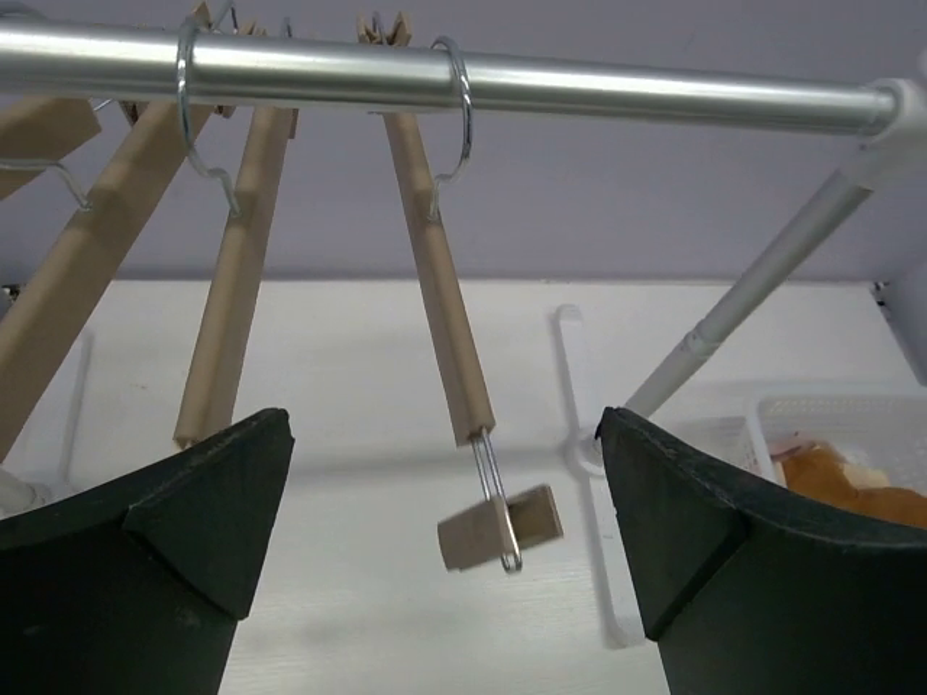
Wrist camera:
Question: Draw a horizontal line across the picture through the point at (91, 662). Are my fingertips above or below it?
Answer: above

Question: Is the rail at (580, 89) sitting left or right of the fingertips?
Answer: right

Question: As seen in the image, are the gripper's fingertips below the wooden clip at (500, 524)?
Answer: no

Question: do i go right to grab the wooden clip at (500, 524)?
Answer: yes

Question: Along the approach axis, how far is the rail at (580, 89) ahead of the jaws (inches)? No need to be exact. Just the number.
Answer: 4

